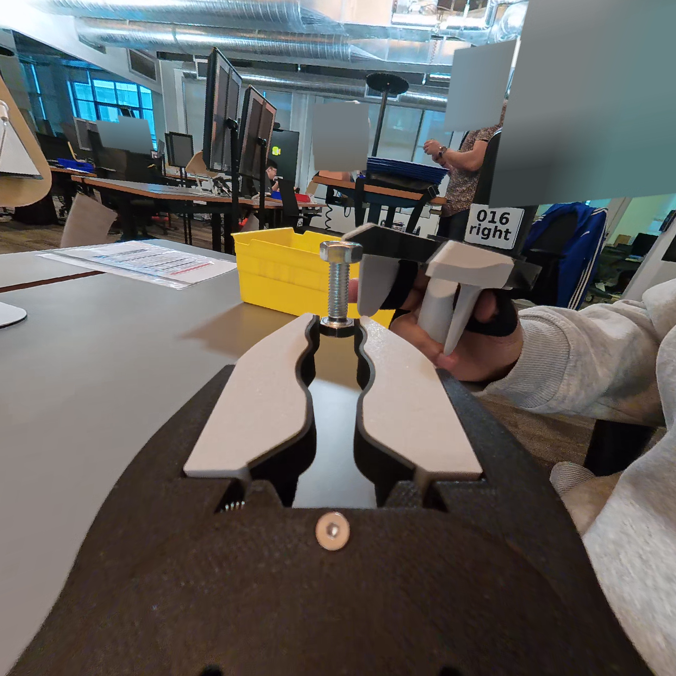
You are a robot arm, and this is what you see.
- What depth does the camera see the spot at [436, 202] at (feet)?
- Approximately 5.6 feet.
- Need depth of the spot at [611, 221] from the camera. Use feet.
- Estimated at 12.1 feet.
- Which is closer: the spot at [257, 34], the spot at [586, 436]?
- The spot at [586, 436], it seems.
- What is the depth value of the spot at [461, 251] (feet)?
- That's 0.4 feet.
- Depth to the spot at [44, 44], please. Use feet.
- The depth is 15.8 feet.
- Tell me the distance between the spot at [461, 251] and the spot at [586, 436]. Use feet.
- Somewhere around 6.2 feet.
